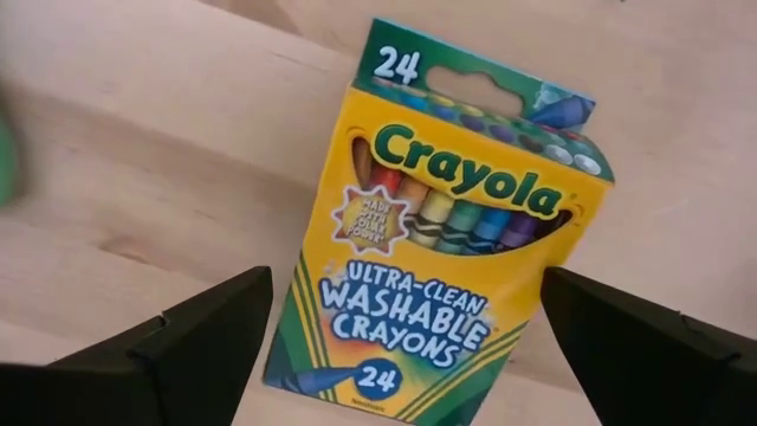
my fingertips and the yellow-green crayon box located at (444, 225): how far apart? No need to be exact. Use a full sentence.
The distance from the fingertips to the yellow-green crayon box located at (444, 225) is 0.02 metres.
